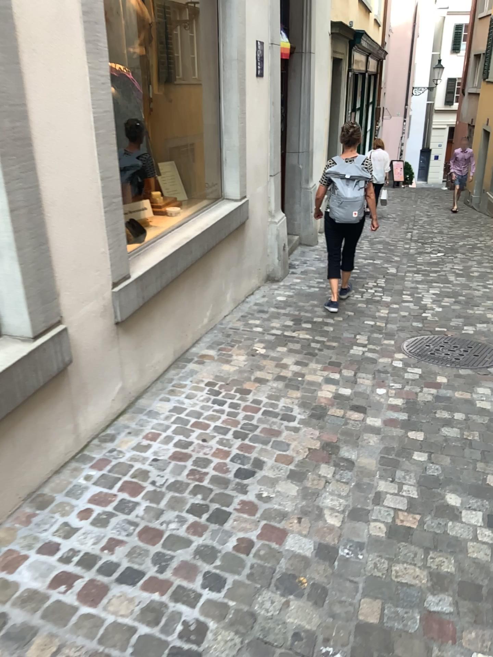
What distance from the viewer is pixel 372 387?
3.46 meters

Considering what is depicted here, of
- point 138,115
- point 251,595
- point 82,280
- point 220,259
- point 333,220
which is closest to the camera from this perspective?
point 251,595

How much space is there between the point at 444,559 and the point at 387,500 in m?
0.38

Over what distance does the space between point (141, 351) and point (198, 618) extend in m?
1.60

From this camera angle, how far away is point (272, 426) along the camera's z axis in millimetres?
2934

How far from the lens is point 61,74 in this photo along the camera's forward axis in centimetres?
211

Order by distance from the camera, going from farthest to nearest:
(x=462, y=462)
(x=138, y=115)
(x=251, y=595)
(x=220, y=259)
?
(x=220, y=259), (x=138, y=115), (x=462, y=462), (x=251, y=595)

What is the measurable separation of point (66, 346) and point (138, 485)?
67cm

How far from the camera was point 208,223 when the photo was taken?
13.0ft

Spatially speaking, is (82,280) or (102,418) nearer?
(82,280)

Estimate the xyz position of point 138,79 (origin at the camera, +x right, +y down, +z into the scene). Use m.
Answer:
(-0.79, -1.78, 4.05)

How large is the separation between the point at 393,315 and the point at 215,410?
2334 mm

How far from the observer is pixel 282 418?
3023 millimetres

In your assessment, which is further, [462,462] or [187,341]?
[187,341]

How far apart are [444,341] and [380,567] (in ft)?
8.51

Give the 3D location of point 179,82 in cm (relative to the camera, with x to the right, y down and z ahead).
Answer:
(-54, -195, 448)

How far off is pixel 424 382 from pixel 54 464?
2.31 meters

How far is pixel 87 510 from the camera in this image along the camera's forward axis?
2188 mm

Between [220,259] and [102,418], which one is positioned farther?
[220,259]

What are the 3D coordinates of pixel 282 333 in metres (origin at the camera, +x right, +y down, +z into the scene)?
(0.29, 0.10, 4.29)

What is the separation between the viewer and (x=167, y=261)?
3.24 m

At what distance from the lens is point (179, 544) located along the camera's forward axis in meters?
2.05

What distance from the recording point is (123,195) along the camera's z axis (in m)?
3.73
